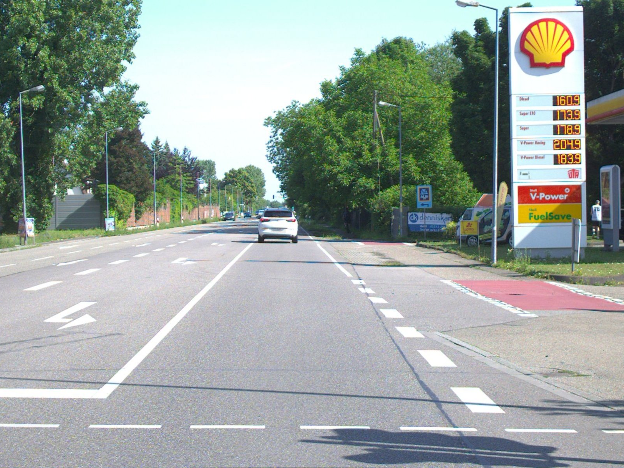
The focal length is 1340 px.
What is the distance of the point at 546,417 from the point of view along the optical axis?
9.99 metres

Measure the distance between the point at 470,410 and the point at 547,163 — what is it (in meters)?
27.5

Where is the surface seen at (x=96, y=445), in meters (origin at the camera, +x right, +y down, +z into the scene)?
(-1.37, 1.34, 8.51)

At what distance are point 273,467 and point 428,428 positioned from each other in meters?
1.85

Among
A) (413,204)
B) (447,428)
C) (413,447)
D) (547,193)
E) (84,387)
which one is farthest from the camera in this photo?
(413,204)

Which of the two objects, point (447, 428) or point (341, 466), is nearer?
point (341, 466)

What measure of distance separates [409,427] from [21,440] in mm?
2680

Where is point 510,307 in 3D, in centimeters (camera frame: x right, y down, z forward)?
(310, 115, 2090)

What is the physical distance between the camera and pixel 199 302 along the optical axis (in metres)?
21.1

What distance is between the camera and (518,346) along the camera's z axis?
588 inches

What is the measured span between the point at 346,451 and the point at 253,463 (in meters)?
0.68

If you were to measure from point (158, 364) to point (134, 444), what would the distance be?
14.4ft

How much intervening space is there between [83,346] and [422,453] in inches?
268

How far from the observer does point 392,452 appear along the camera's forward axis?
27.5ft

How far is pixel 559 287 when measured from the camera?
1068 inches

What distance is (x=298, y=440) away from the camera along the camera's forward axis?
8.76m

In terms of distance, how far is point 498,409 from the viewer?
10.4 m

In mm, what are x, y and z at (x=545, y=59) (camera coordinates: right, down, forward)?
(6450, -4795, 37004)

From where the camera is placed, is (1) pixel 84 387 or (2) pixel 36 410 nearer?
(2) pixel 36 410

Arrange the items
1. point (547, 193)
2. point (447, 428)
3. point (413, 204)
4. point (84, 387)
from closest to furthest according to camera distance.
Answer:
point (447, 428), point (84, 387), point (547, 193), point (413, 204)

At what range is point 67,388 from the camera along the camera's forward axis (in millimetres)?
11219

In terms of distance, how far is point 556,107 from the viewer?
37.1 metres

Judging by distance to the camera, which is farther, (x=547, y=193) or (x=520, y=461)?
(x=547, y=193)
